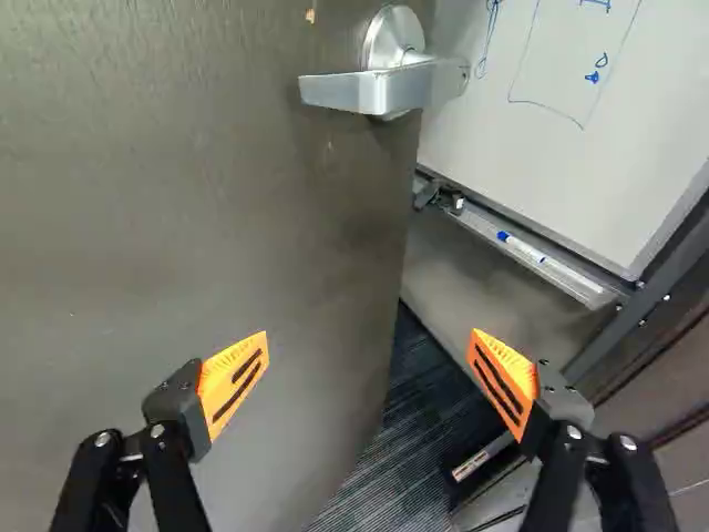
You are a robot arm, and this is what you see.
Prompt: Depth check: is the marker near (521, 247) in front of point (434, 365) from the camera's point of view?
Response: yes

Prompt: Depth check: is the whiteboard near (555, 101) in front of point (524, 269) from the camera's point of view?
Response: yes

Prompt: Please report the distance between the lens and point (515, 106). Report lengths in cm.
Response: 55.2

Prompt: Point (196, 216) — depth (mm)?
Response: 168

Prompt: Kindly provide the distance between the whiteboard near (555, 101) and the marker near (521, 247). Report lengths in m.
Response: 0.286

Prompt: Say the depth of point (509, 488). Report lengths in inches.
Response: 18.2

